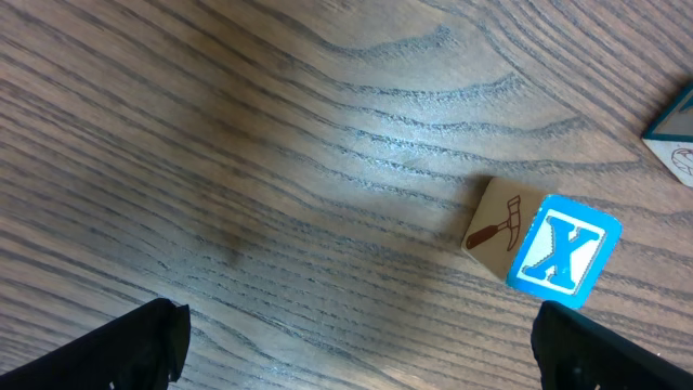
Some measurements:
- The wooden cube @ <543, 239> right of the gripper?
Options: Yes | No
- Yes
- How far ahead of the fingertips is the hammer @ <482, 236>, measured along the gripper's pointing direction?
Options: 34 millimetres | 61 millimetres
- 34 millimetres
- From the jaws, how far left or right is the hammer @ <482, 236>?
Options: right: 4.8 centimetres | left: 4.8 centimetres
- right: 4.8 centimetres
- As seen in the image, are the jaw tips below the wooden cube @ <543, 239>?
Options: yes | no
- yes
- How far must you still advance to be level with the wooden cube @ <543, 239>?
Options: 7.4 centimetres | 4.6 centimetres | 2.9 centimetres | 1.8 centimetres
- 1.8 centimetres
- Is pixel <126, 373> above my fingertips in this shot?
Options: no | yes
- no
